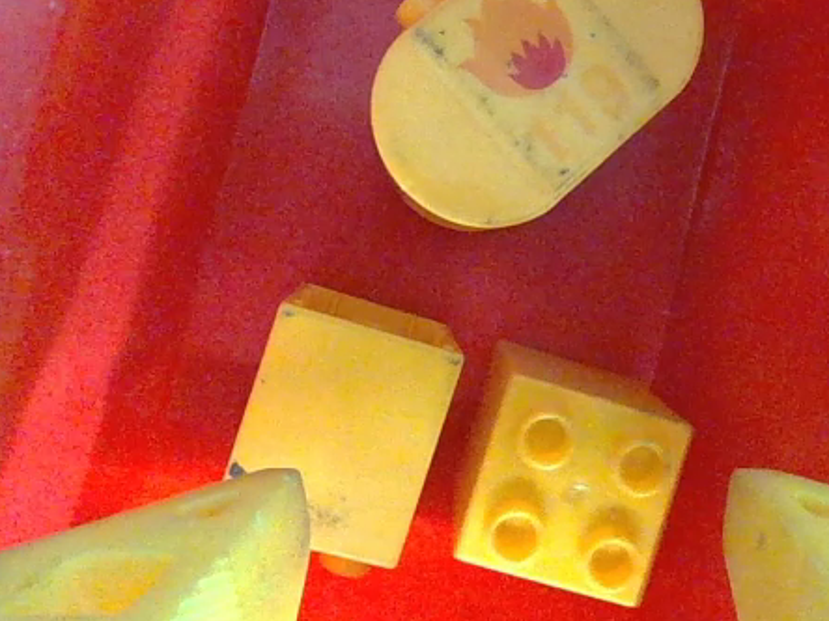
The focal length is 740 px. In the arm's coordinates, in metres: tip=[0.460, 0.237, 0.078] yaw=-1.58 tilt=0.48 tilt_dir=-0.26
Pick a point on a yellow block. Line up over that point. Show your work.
Yellow block: pixel (577, 454)
Where the gripper would land: (497, 453)
Error right in the image ≈ 0.013 m
Error up in the image ≈ 0.000 m
Image right, in the arm's axes = (cos(yaw), sin(yaw)) = (cos(-1.58), sin(-1.58)) = (-0.009, -1.000)
Image up, in the arm's axes = (-sin(yaw), cos(yaw)) = (1.000, -0.009)
Move = error right × image right + error up × image up = 0.013 × (-0.009, -1.000) + 0.000 × (1.000, -0.009) = (0.000, -0.013) m
Target = tip + move = (0.460, 0.237) + (0.000, -0.013) = (0.460, 0.224) m
Distance to move = √(0.000² + (-0.013)²) = 0.013 m
Lined up before moving (within 0.02 m)? 0.013 < 0.02, so yes
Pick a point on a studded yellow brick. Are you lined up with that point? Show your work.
Studded yellow brick: pixel (357, 375)
Where the gripper would land: (497, 453)
Error right in the image ≈ -0.022 m
Error up in the image ≈ 0.012 m
Image right, in the arm's axes = (cos(yaw), sin(yaw)) = (cos(-1.58), sin(-1.58)) = (-0.009, -1.000)
Image up, in the arm's axes = (-sin(yaw), cos(yaw)) = (1.000, -0.009)
Move = error right × image right + error up × image up = -0.022 × (-0.009, -1.000) + 0.012 × (1.000, -0.009) = (0.012, 0.022) m
Target = tip + move = (0.460, 0.237) + (0.012, 0.022) = (0.472, 0.259) m
Distance to move = √(0.012² + 0.022²) = 0.025 m
Lined up (within 0.02 m)? 0.025 ≥ 0.02, so no
